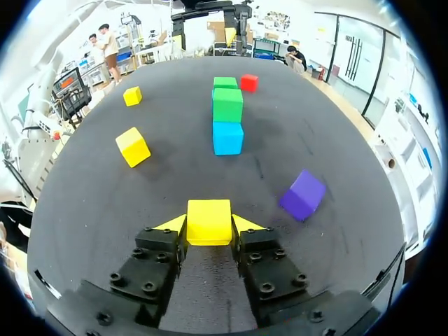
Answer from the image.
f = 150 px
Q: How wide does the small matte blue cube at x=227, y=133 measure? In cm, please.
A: About 3.2 centimeters across.
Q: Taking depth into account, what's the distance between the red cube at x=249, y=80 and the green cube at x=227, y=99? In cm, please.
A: It's about 17.4 centimeters.
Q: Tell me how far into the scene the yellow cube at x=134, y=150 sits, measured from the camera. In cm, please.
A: Looks like 14.9 centimeters.
